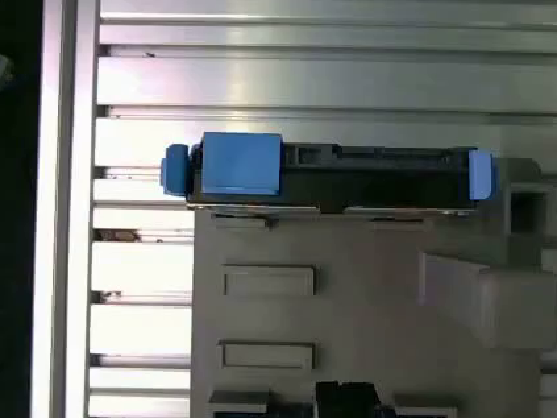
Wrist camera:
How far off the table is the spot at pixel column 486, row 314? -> Roughly 14.2 cm.
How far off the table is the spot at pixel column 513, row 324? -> Roughly 14.5 cm.
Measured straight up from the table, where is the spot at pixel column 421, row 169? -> Roughly 15.4 cm.
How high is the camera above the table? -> Roughly 33.3 cm.
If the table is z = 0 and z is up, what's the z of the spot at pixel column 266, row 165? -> Roughly 15.9 cm.
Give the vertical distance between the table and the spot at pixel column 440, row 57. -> Roughly 0.0 cm.
